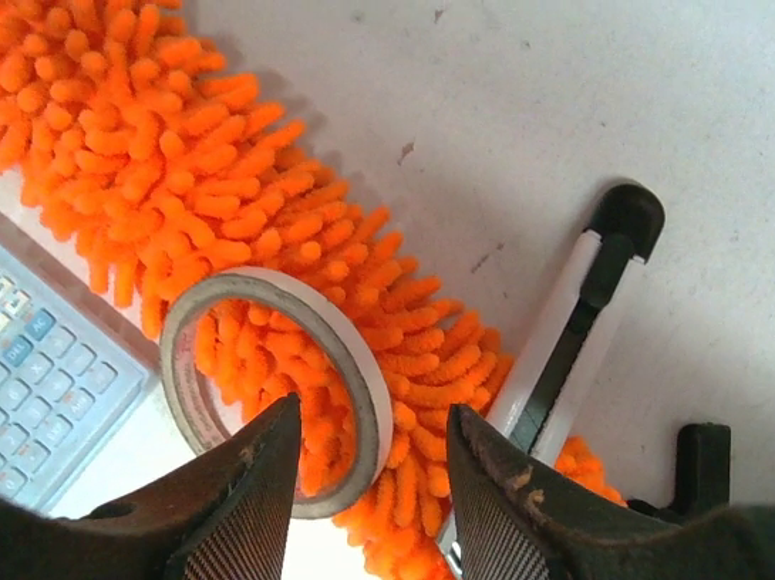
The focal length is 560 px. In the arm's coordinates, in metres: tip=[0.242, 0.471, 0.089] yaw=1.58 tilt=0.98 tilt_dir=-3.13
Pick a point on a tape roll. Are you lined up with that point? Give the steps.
Tape roll: pixel (275, 290)
Where the gripper would land if lowered vertically: (374, 411)
Error right in the image ≈ -0.032 m
Error up in the image ≈ 0.037 m
Image right, in the arm's axes = (cos(yaw), sin(yaw)) = (cos(1.58), sin(1.58)) = (-0.009, 1.000)
Image up, in the arm's axes = (-sin(yaw), cos(yaw)) = (-1.000, -0.009)
Move = error right * image right + error up * image up = -0.032 * (-0.009, 1.000) + 0.037 * (-1.000, -0.009) = (-0.037, -0.032) m
Goal = tip + move = (0.242, 0.471) + (-0.037, -0.032) = (0.205, 0.439) m
Distance to move = sqrt((-0.037)^2 + (-0.032)^2) = 0.049 m
Lined up (within 0.02 m)? 0.049 >= 0.02, so no
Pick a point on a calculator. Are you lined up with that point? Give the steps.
Calculator: pixel (31, 384)
Where the gripper would land if lowered vertically: (374, 411)
Error right in the image ≈ -0.131 m
Error up in the image ≈ 0.008 m
Image right, in the arm's axes = (cos(yaw), sin(yaw)) = (cos(1.58), sin(1.58)) = (-0.009, 1.000)
Image up, in the arm's axes = (-sin(yaw), cos(yaw)) = (-1.000, -0.009)
Move = error right * image right + error up * image up = -0.131 * (-0.009, 1.000) + 0.008 * (-1.000, -0.009) = (-0.007, -0.131) m
Goal = tip + move = (0.242, 0.471) + (-0.007, -0.131) = (0.235, 0.340) m
Distance to move = sqrt((-0.007)^2 + (-0.131)^2) = 0.131 m
Lined up (within 0.02 m)? 0.131 >= 0.02, so no
